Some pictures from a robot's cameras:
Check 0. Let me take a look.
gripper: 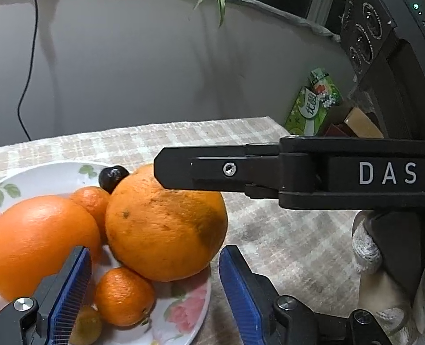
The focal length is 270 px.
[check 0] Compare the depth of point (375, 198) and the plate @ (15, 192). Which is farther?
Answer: plate @ (15, 192)
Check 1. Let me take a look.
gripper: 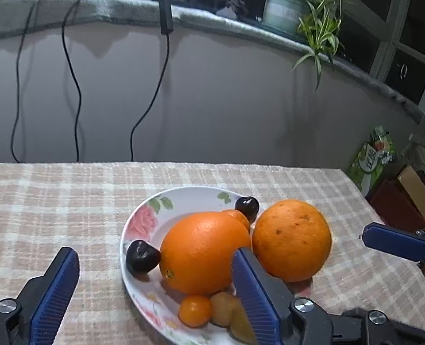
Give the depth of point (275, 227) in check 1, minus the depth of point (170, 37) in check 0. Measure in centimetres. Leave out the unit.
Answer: -24.4
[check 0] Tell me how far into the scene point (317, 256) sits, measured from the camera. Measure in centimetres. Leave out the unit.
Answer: 25.5
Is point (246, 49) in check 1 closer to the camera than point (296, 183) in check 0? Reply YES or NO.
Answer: NO
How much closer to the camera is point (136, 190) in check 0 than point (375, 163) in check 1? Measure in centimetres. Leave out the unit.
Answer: 64.1
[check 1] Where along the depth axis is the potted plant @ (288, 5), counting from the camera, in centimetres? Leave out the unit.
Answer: 51.6
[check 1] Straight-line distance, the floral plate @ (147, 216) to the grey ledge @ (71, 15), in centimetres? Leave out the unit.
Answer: 33.0
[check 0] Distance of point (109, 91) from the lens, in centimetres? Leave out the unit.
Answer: 46.0
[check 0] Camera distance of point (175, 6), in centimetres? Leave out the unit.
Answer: 41.9
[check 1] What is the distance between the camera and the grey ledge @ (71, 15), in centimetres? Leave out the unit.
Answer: 32.3
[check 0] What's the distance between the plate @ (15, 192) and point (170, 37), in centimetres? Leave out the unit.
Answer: 40.3
